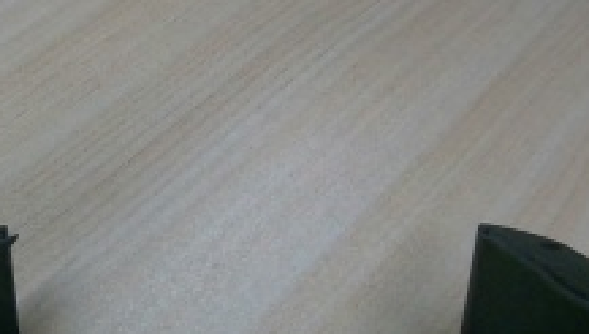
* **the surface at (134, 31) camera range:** 142 mm
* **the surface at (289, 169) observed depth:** 127 mm
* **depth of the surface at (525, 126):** 144 mm
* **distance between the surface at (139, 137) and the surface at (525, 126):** 86 mm
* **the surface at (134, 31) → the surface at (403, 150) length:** 69 mm
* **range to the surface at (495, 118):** 144 mm
